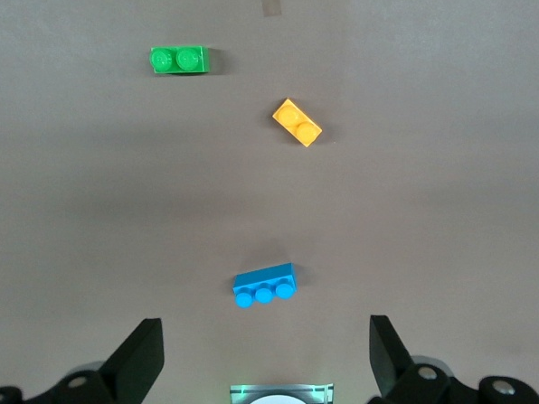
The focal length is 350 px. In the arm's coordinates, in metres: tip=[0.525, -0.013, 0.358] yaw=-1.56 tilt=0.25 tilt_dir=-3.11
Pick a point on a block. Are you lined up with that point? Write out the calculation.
Block: at (288, 115)
Where the gripper would land: (281, 149)
Offset right in the image ≈ 0.013 m
Offset up in the image ≈ 0.055 m
Image right, in the arm's axes = (cos(yaw), sin(yaw)) = (cos(-1.56), sin(-1.56)) = (0.011, -1.000)
Image up, in the arm's axes = (-sin(yaw), cos(yaw)) = (1.000, 0.011)
Move = offset right × image right + offset up × image up = 0.013 × (0.011, -1.000) + 0.055 × (1.000, 0.011) = (0.055, -0.012) m
New position = tip + move = (0.525, -0.013) + (0.055, -0.012) = (0.580, -0.025) m
Length of the move = √(0.055² + (-0.012)²) = 0.056 m
Lined up (within 0.02 m)? 0.056 ≥ 0.02, so no
